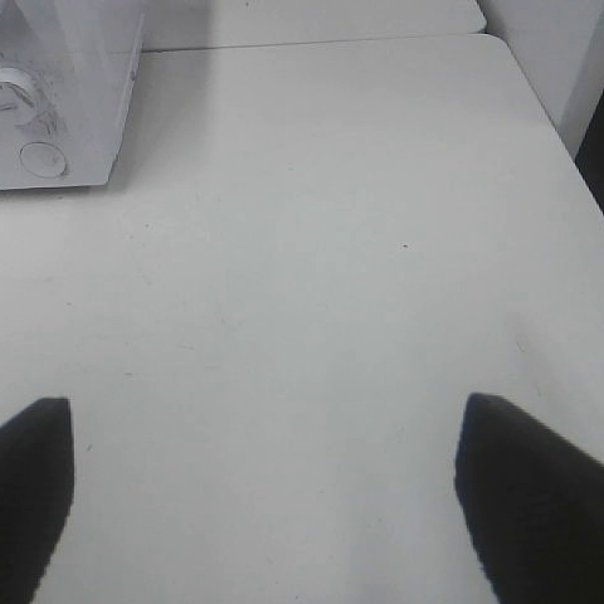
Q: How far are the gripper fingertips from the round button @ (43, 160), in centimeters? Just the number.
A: 44.2
